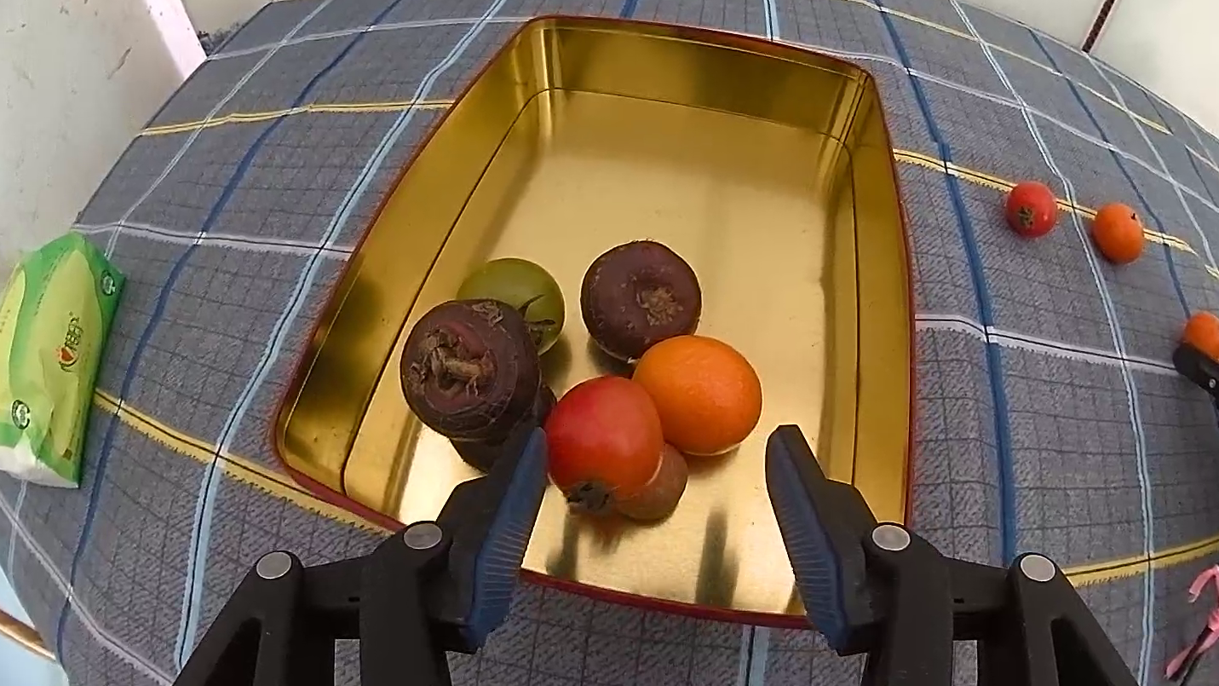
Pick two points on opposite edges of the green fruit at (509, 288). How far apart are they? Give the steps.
True span ≈ 3.4 cm
Opposite edges: (479, 268), (562, 325)
Span in pixels = √((562 − 479)² + (325 − 268)²) = 101 px
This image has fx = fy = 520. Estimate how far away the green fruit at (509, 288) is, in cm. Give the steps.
Distance = focal length × true span ÷ span in pixels = 520 × 3.4 ÷ 101 = 17.5 cm
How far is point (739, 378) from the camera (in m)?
0.154
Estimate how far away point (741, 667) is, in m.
0.132
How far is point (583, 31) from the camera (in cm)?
24.0
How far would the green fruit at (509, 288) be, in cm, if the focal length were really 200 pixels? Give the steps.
Distance = focal length × true span ÷ span in pixels = 200 × 3.4 ÷ 101 = 6.7 cm
